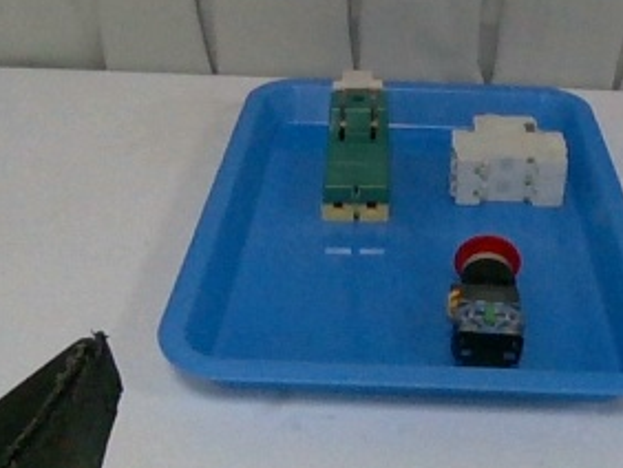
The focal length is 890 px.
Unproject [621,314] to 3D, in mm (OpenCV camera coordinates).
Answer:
(169, 44, 473)

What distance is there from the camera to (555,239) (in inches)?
21.95

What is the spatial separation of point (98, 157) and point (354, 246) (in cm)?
21.7

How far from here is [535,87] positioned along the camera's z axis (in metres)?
0.669

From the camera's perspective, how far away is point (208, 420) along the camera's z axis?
44.4 centimetres

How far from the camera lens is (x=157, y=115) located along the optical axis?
70.5cm

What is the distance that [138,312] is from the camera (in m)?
0.513

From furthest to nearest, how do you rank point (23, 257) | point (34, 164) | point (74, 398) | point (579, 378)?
1. point (34, 164)
2. point (23, 257)
3. point (579, 378)
4. point (74, 398)

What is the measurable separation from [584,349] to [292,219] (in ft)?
0.677

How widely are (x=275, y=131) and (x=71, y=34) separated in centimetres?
20.4

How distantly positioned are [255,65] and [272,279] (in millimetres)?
263

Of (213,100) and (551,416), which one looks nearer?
(551,416)

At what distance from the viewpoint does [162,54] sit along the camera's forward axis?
738mm

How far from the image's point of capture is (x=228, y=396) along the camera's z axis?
45.7cm

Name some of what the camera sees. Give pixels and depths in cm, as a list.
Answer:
- button (484, 301): 46.2 cm

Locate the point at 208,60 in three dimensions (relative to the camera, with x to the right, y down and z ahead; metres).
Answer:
(-0.086, -0.147, 0.743)

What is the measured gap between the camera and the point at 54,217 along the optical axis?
59.3 cm

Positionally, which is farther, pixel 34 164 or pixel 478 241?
pixel 34 164
